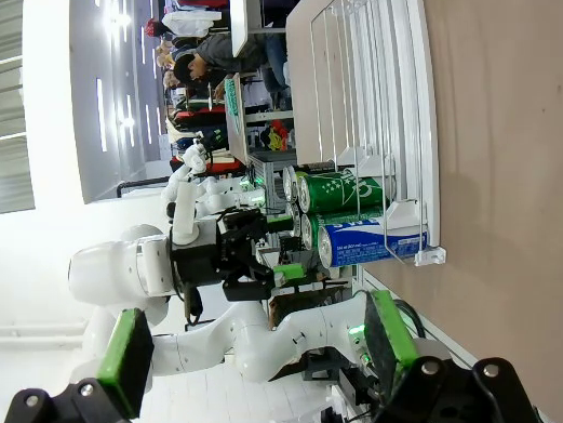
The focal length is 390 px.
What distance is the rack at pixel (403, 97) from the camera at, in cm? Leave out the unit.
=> 49.1
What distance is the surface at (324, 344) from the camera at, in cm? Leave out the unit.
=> 101.7
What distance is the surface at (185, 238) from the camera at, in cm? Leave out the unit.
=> 48.2
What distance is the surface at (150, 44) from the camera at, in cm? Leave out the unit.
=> 688.3
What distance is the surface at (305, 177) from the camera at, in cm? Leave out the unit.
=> 53.0
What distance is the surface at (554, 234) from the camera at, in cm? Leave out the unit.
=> 27.7
